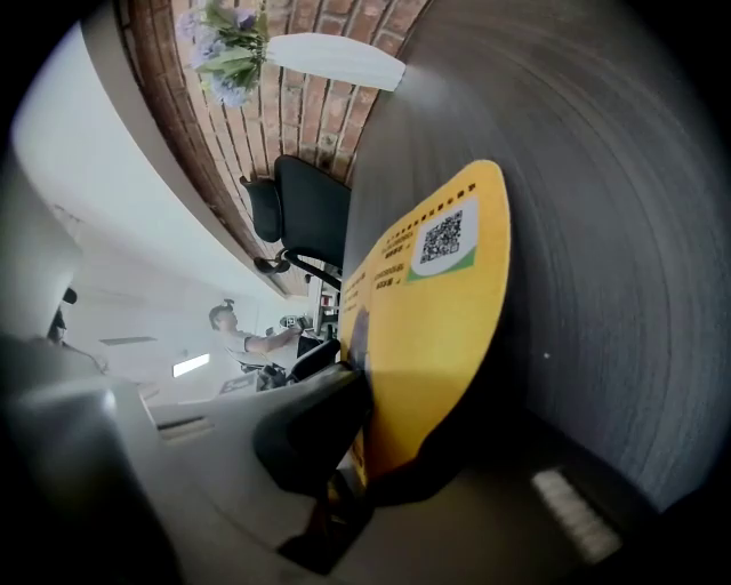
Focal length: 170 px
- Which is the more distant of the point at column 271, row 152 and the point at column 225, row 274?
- The point at column 225, row 274.
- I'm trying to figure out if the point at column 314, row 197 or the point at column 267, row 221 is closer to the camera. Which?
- The point at column 314, row 197.
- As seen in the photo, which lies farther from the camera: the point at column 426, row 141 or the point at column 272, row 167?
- The point at column 272, row 167.
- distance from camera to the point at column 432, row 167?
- ~92 millimeters.
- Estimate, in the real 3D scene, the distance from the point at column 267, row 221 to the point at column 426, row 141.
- ~752 millimeters.
